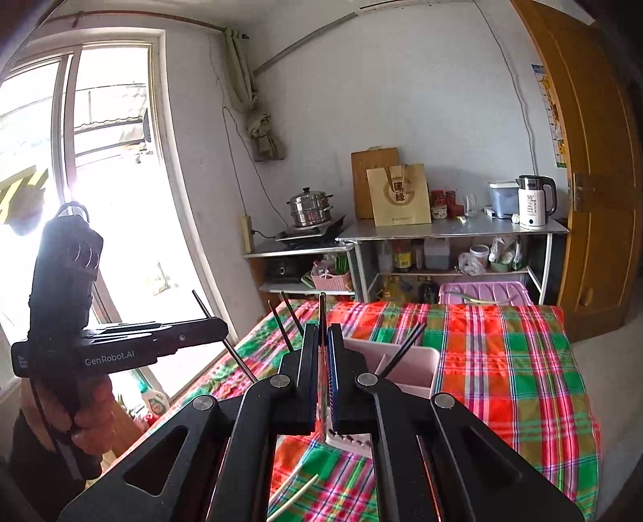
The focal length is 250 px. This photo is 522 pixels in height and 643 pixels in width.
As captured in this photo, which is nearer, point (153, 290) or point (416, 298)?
point (416, 298)

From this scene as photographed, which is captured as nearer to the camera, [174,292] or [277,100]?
[277,100]

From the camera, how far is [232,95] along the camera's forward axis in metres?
1.300

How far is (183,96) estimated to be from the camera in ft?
3.381

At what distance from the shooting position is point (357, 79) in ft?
4.056

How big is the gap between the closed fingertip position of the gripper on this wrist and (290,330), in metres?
0.504

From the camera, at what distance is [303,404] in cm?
7.0

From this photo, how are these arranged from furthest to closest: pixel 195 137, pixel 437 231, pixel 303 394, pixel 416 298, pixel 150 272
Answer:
1. pixel 150 272
2. pixel 416 298
3. pixel 195 137
4. pixel 437 231
5. pixel 303 394

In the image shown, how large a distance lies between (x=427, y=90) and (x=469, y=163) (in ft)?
1.686

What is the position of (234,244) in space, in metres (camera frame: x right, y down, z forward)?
(-0.532, -0.154, 1.480)

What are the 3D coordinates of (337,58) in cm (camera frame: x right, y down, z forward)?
(12.2, -141.6, 120.4)

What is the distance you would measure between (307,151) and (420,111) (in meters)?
0.820

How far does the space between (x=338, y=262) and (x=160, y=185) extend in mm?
1170

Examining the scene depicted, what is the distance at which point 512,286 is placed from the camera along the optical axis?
1088 millimetres

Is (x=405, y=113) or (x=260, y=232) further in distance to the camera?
(x=260, y=232)

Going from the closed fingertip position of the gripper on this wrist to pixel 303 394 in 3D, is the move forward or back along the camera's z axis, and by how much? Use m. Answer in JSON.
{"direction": "back", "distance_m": 0.055}

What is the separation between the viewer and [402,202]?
4.004 feet

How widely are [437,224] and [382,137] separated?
0.658m

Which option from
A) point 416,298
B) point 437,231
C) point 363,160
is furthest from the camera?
point 416,298

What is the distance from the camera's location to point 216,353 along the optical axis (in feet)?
4.930

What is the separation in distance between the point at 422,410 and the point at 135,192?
330.2cm

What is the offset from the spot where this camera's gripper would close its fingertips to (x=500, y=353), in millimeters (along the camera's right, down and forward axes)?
(342, 123, 227)

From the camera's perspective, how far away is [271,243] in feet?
5.206

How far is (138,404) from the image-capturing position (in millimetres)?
894

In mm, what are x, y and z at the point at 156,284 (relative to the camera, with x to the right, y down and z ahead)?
(-2552, 237, 3273)

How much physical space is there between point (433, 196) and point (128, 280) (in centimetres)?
341.1

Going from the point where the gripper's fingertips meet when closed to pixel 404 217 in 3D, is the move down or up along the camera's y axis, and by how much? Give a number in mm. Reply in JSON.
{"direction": "up", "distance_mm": 314}
